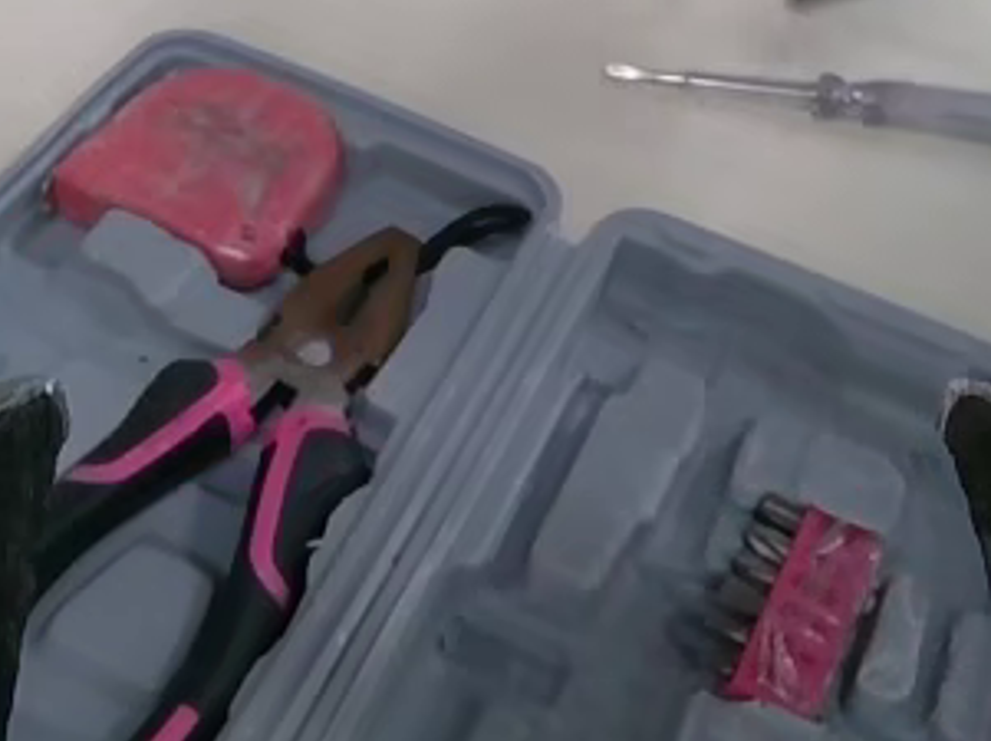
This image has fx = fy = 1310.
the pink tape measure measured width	5.9 cm
